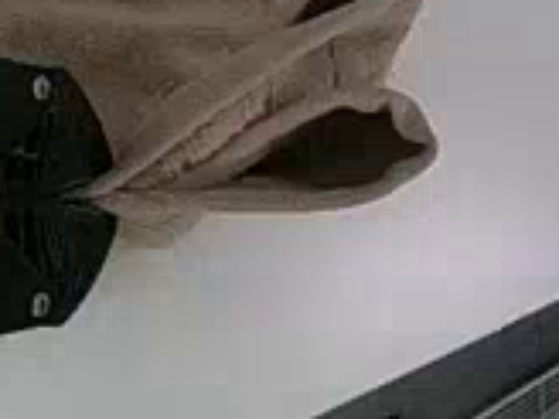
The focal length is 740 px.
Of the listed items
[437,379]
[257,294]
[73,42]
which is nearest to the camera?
[73,42]

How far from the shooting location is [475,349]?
1731 millimetres

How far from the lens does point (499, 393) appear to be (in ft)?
5.91

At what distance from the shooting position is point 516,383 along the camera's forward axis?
5.944 feet

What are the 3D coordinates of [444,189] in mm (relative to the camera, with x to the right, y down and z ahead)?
(108, -13, 472)

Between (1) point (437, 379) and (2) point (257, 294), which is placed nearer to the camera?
(2) point (257, 294)

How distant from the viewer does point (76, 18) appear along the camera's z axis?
33.2cm

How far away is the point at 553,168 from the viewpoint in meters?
0.51

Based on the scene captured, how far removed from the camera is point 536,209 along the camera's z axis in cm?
51.5

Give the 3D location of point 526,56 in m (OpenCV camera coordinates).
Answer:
(0.160, -0.100, 0.463)

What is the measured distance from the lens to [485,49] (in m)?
0.45

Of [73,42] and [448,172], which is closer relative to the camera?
[73,42]

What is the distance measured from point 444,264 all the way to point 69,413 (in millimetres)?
248

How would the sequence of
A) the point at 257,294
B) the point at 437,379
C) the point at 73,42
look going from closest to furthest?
the point at 73,42 < the point at 257,294 < the point at 437,379

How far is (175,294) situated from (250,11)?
0.16 m

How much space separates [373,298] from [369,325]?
0.064 feet

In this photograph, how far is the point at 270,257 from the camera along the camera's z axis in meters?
0.43

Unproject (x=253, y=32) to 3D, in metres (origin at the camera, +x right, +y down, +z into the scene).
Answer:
(-0.011, -0.085, 0.357)

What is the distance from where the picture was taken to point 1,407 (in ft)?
1.30

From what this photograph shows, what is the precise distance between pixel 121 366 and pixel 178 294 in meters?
0.05

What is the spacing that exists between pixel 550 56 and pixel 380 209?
156mm

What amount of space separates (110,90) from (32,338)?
5.39 inches
